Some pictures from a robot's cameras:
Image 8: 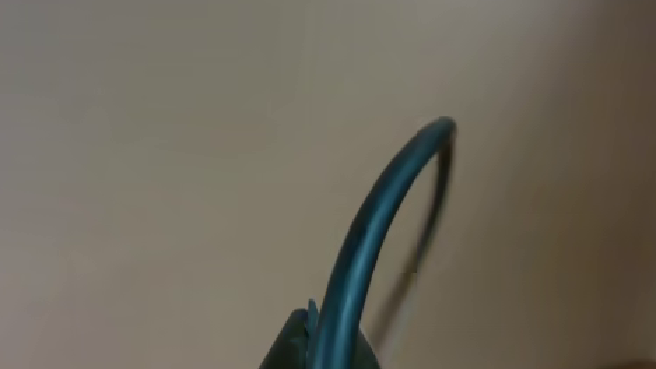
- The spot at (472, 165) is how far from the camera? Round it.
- 41 cm
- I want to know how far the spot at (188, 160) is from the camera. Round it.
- 36 cm
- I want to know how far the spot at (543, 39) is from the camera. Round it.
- 36 cm
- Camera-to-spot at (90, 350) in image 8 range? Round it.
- 44 cm
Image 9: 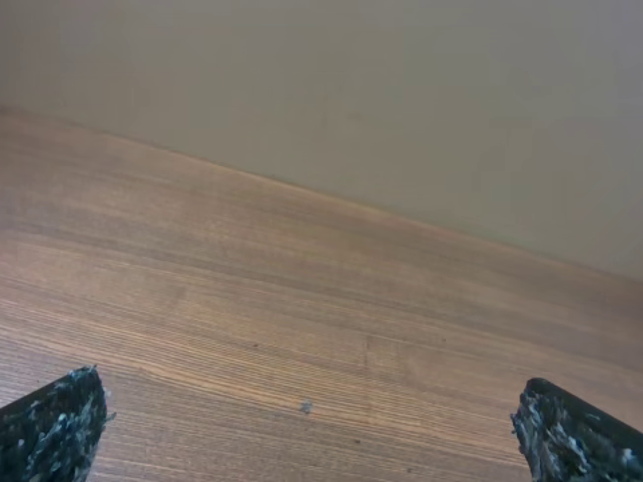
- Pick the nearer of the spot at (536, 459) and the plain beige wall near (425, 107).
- The spot at (536, 459)
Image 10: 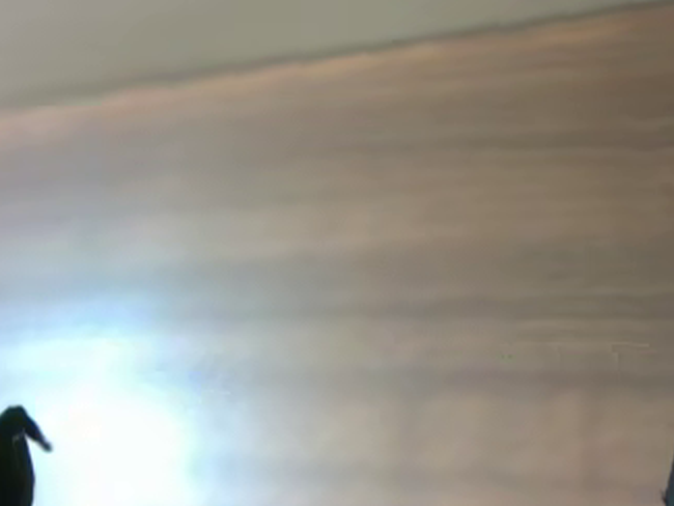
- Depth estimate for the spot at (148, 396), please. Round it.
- 49 cm
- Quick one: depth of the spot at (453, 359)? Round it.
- 43 cm
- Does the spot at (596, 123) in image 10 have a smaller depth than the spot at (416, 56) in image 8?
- Nope
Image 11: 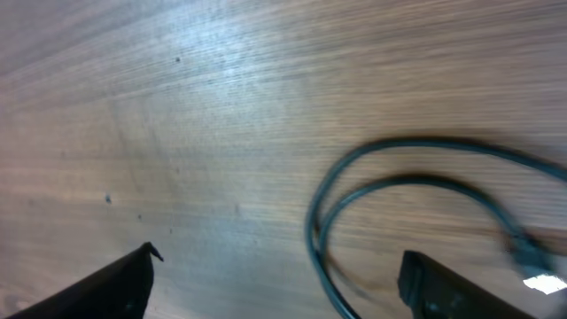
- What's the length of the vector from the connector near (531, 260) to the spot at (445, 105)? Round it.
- 10 cm
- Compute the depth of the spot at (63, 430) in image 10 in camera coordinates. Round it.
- 50 cm
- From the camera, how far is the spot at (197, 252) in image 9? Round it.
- 42 cm
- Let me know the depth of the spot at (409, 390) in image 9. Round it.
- 35 cm
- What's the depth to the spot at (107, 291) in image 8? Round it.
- 41 cm
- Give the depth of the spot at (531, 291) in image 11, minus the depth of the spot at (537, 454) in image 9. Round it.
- 7 cm
